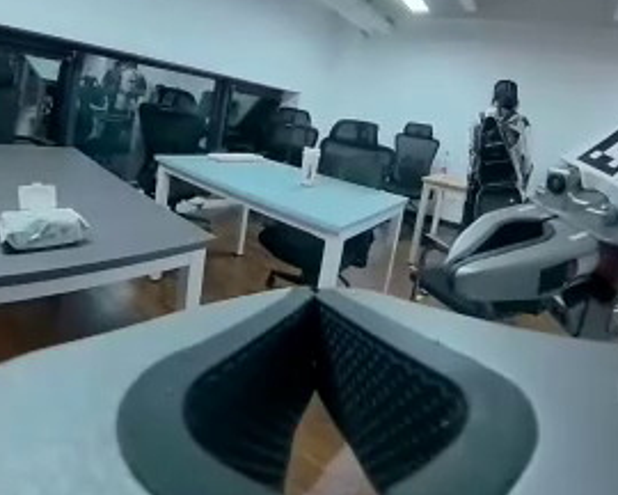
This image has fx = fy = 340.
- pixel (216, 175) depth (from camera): 164 cm
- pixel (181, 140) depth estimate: 217 cm
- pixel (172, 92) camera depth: 200 cm
